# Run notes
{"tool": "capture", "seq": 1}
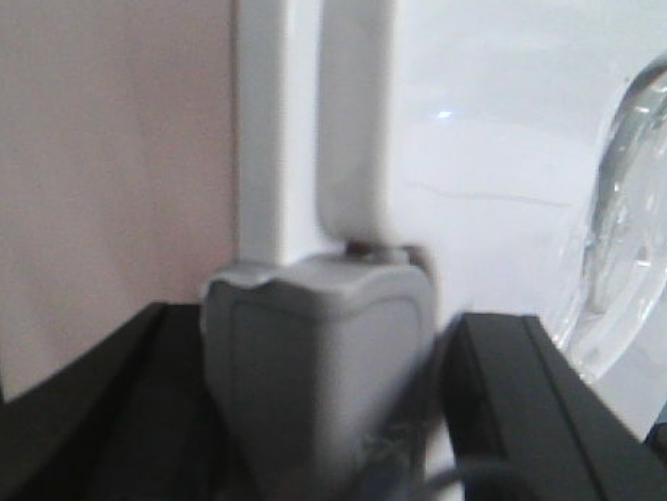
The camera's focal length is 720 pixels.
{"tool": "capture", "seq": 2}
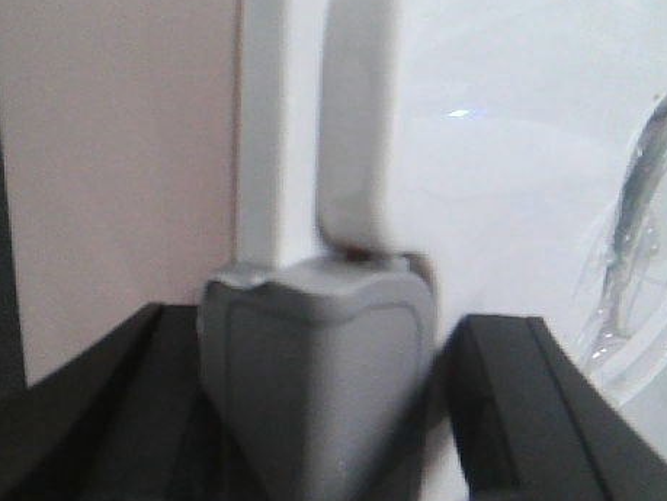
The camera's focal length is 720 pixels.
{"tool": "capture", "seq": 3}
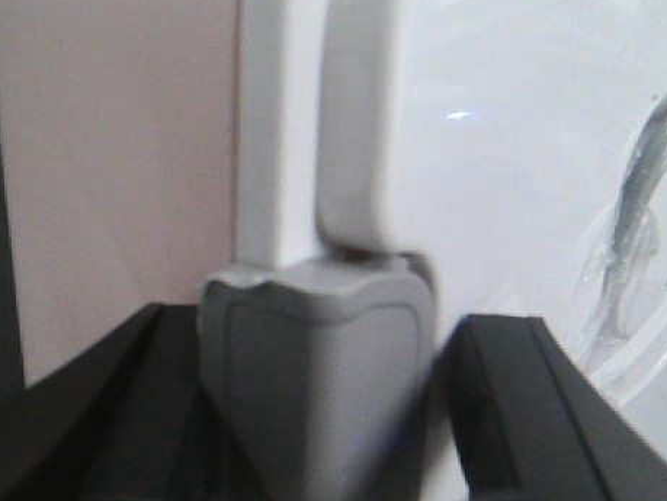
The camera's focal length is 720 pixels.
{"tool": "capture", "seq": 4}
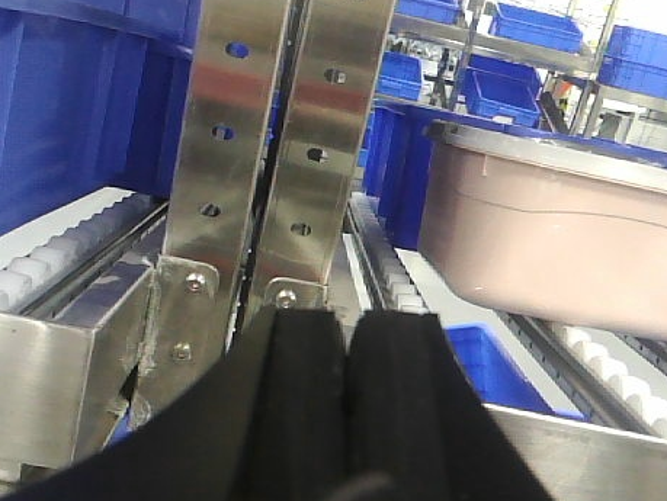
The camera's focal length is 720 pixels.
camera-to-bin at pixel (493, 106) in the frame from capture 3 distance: 10.7 cm
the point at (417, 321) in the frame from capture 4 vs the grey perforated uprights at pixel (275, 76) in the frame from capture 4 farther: the grey perforated uprights at pixel (275, 76) in the frame from capture 4
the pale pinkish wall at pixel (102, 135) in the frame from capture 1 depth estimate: 10.5 cm
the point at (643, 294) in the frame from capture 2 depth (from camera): 19.2 cm
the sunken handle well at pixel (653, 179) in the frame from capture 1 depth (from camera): 21.0 cm
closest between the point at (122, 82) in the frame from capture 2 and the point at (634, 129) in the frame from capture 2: the point at (122, 82) in the frame from capture 2
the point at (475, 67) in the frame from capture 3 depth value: 10.0 cm
